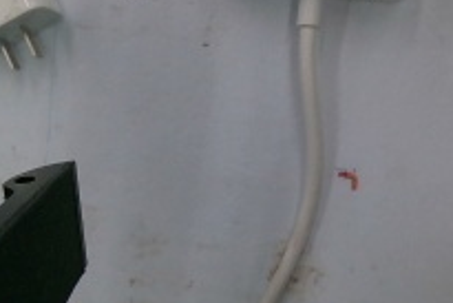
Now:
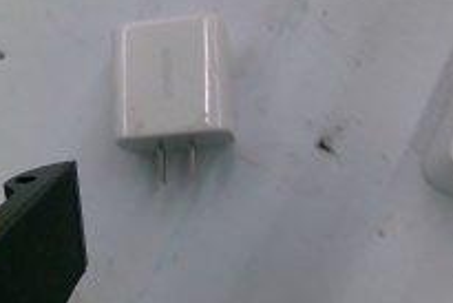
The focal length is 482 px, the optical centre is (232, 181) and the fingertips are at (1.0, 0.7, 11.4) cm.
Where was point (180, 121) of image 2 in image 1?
[0, 13]
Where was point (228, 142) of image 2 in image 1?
[58, 17]
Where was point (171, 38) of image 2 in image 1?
out of view
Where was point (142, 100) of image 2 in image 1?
out of view
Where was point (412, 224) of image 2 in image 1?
[227, 28]
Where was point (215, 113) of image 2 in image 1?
out of view
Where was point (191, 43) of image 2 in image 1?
out of view
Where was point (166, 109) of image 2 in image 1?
out of view
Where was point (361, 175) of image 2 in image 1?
[175, 2]
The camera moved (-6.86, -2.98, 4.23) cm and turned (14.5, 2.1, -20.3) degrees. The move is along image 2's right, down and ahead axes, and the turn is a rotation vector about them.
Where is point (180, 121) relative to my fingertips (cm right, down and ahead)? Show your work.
In image 1: (0, 13)
Lens distortion: small
Corrected for the turn = (0, 13) rotated by (-14.5, -2.1, 20.3) degrees = (44, 70)
Parallax in x = 44 - 180 = -136 px
Pixels from centre = 44 - 232 = -188 px
Depth = (focal length × move right - pixels from centre × move ahead) / parallax = (482 × (-6.86) - (-188) × 4.23) / (-136) = (-3306.52 - (-795.24)) / (-136) = -2511.28 / (-136) = 18.5 cm
Right of the camera = (x - centre x) × depth / focal length = (180 - 232) × 18.5 / 482 = -2.0 cm
Down from the camera = (y - centre y) × depth / focal length = (121 - 181) × 18.5 / 482 = -2.3 cm
From the fingertips = (right, down, depth) - fingertips = (-2.0, -2.3, 18.5) - (1.0, 0.7, 11.4) = (-3.0, -3.0, 7.1) cm
Between the fingers? no
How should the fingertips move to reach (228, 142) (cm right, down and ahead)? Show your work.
In image 1: (58, 17)
Lens distortion: small
Corrected for the turn = (58, 17) rotated by (-14.5, -2.1, 20.3) degrees = (94, 92)
Parallax in x = 94 - 228 = -134 px
Pixels from centre = 94 - 232 = -138 px
Depth = (focal length × move right - pixels from centre × move ahead) / parallax = (482 × (-6.86) - (-138) × 4.23) / (-134) = (-3306.52 - (-583.74)) / (-134) = -2722.78 / (-134) = 20.3 cm
Right of the camera = (x - centre x) × depth / focal length = (228 - 232) × 20.3 / 482 = -0.2 cm
Down from the camera = (y - centre y) × depth / focal length = (142 - 181) × 20.3 / 482 = -1.6 cm
From the fingertips = (right, down, depth) - fingertips = (-0.2, -1.6, 20.3) - (1.0, 0.7, 11.4) = (-1.2, -2.3, 8.9) cm
Between the fingers? no
